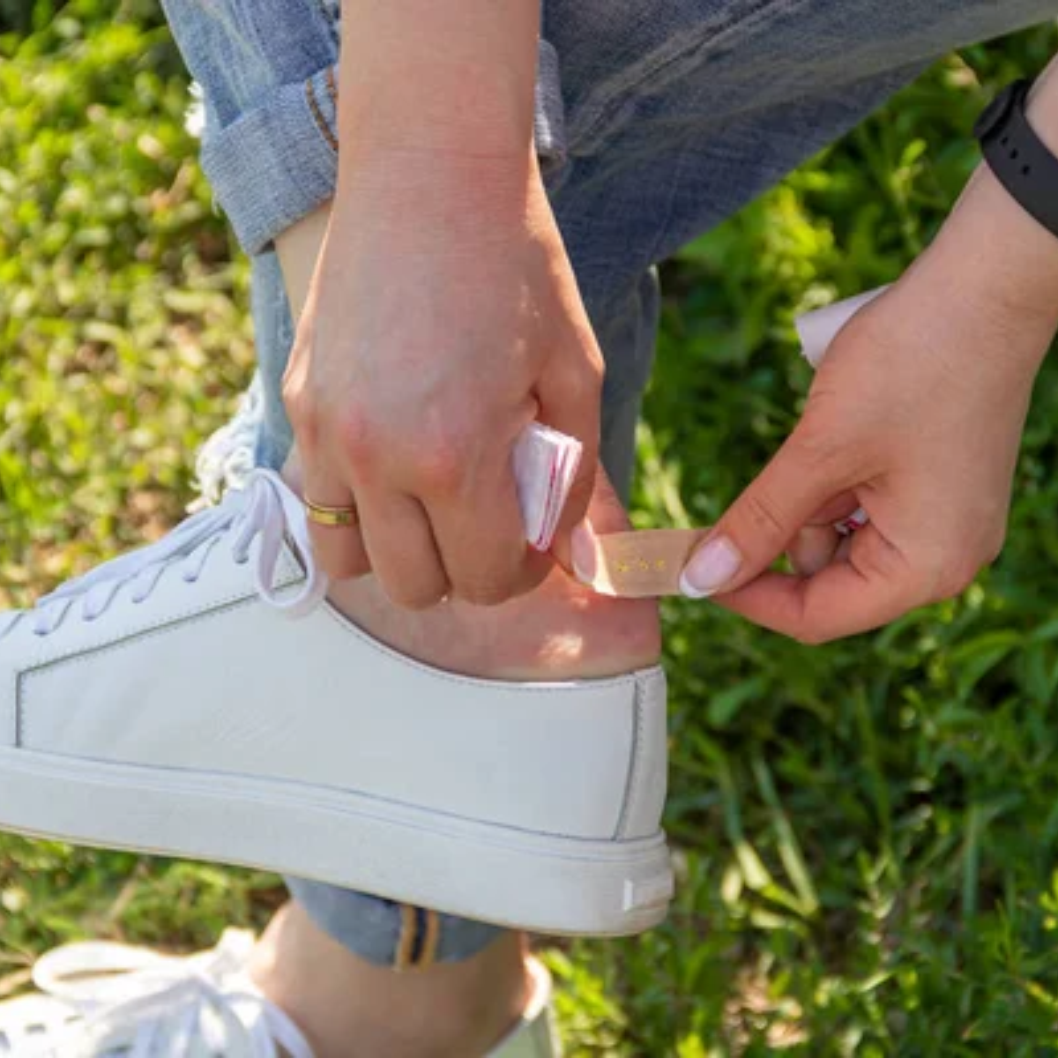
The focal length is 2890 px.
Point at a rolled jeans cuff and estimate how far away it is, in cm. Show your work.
Position in the image: (308, 146)
Edges: (204, 173), (562, 101)
Size in pixels = sqrt((562 - 204)^2 + (173 - 101)^2) = 365 px
Physical size ≈ 10.2 cm
Depth = focal length * physical size / size in pixels = 2890 * 10.2 / 365 = 80.8 cm
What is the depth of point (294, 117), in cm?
80.4
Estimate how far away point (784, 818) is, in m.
1.133
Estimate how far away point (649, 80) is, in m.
0.839
